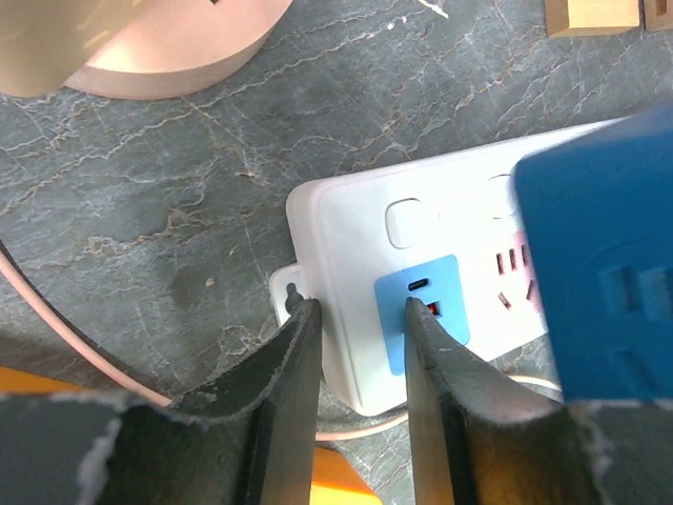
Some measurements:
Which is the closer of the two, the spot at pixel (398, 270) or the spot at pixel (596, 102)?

spot at pixel (398, 270)

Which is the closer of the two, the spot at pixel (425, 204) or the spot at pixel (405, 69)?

spot at pixel (425, 204)

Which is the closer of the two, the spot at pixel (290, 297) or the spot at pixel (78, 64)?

spot at pixel (78, 64)

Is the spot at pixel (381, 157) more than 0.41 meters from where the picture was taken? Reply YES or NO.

NO

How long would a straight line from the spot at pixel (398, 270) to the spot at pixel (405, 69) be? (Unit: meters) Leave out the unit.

0.082

